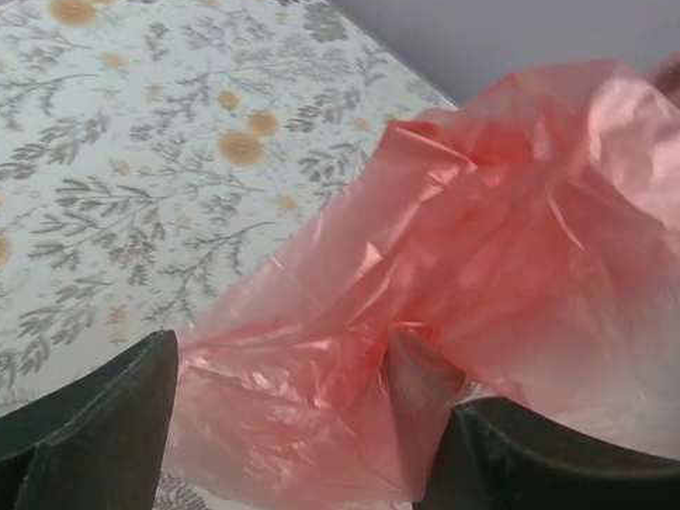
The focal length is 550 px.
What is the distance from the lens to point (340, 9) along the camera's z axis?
0.675 meters

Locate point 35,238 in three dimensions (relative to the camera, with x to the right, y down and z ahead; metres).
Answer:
(-0.218, -0.012, 0.376)

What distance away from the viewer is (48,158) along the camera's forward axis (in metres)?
0.410

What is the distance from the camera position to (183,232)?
16.76 inches

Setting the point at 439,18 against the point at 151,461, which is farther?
the point at 439,18

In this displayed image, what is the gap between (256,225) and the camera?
0.456 meters

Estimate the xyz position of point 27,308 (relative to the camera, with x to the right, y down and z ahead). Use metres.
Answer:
(-0.211, 0.036, 0.351)

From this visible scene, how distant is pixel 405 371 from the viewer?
0.132 meters

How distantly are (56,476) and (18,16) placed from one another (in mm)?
521

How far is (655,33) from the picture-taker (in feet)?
1.783

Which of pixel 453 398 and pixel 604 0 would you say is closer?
pixel 453 398

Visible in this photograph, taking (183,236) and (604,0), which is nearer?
(183,236)

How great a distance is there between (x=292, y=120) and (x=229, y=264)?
0.574 ft

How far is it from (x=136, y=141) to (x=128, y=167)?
0.029 m

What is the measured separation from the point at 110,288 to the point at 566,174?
330 mm

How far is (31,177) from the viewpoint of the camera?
0.397 m

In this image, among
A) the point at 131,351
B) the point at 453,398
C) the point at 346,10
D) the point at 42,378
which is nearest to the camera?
the point at 453,398

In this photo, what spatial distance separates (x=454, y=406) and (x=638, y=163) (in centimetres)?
7.4

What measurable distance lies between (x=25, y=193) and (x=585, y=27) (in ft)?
1.747

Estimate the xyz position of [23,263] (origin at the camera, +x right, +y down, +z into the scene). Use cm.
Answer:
(-22.1, 0.6, 36.4)

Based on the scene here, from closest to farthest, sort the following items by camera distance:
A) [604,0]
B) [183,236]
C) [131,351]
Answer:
[131,351], [183,236], [604,0]

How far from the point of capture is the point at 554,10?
571mm

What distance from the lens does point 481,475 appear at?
83 mm
